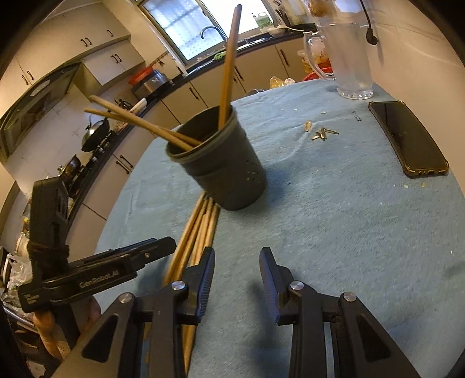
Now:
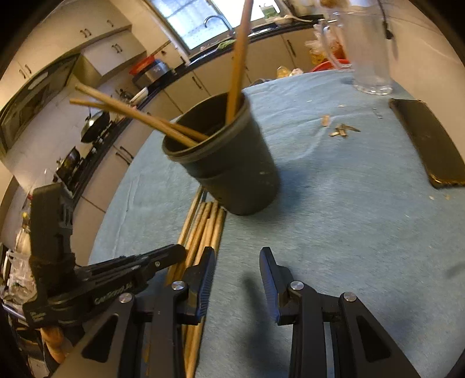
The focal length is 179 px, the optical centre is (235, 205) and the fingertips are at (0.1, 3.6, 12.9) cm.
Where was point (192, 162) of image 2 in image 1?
[190, 162]
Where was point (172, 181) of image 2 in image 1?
[172, 185]
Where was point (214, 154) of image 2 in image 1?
[208, 155]
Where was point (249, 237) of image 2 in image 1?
[239, 228]
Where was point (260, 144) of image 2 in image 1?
[246, 147]
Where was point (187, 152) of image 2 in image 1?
[185, 154]
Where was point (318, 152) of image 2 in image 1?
[301, 154]
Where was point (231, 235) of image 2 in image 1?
[224, 227]
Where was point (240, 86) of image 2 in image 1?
[229, 98]
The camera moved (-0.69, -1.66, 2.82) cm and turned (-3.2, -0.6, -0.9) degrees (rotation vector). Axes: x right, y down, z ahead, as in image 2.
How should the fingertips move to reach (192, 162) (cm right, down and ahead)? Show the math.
Match in image 1: (190, 162)
Lens distortion: too large to triangulate
Depth by eye ≈ 12.1 cm
Right of the camera ≈ -3.1 cm
Down from the camera ≈ -3.0 cm
From the fingertips = (right, down, depth) - fingertips = (-3.1, -3.0, 12.1) - (0.1, 3.6, 12.9) = (-3.2, -6.6, -0.8) cm
Would the fingertips close on that exact spot? no
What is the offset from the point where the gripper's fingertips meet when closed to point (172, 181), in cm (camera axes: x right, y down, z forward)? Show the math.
Match in image 1: (172, 185)
Lens distortion: small
Corrected for the turn = (172, 185) rotated by (3.2, 0.6, 0.9) degrees = (174, 174)
Parallax in y = 174 - 181 = -7 px, too small to triangulate
Depth by eye ≈ 28.5 cm
Right of the camera ≈ -10.6 cm
Down from the camera ≈ -3.9 cm
From the fingertips = (right, down, depth) - fingertips = (-10.6, -3.9, 28.5) - (0.1, 3.6, 12.9) = (-10.7, -7.5, 15.6) cm
Would the fingertips close on that exact spot? no
